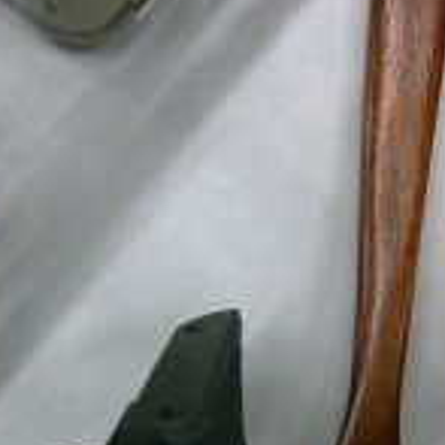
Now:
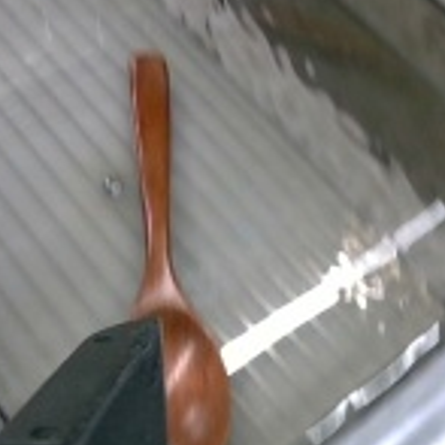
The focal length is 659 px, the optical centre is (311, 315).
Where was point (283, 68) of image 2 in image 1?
out of view
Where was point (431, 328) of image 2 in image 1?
out of view
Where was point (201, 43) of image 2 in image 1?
out of view
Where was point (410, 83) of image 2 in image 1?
out of view
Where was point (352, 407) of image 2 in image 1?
out of view
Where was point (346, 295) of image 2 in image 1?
out of view
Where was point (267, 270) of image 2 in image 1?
out of view
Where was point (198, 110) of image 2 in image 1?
out of view
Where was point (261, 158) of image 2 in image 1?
out of view
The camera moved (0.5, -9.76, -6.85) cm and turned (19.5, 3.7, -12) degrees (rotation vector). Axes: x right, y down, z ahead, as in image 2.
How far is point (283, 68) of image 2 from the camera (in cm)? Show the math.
Match in image 1: out of view, so can't triangulate
Depth ≈ 28.9 cm
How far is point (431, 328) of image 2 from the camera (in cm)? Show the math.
Match in image 1: out of view, so can't triangulate
Depth ≈ 25.3 cm
